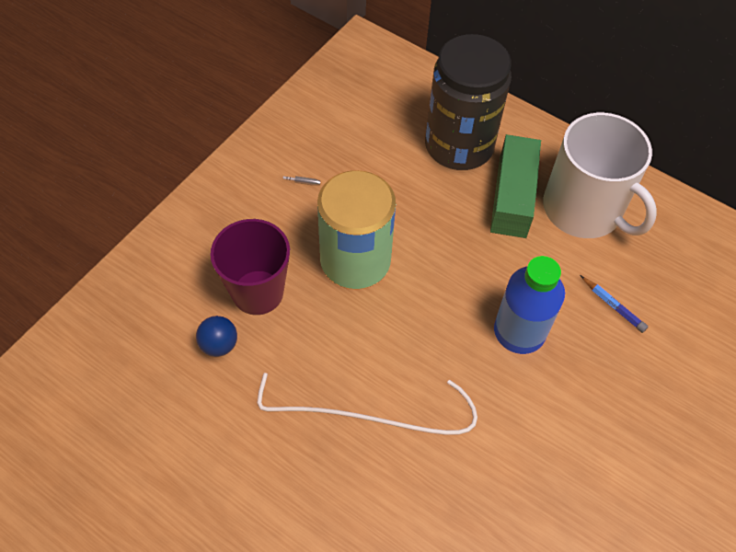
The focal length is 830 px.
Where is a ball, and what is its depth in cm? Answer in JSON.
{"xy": [216, 336], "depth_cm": 78.3}
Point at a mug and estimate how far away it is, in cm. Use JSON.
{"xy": [592, 195], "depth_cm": 83.1}
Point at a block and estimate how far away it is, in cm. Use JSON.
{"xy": [516, 187], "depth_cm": 87.5}
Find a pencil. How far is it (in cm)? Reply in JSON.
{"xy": [616, 305], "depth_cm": 84.2}
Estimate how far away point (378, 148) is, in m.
0.95
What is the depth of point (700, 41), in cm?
104.4
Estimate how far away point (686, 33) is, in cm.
104.8
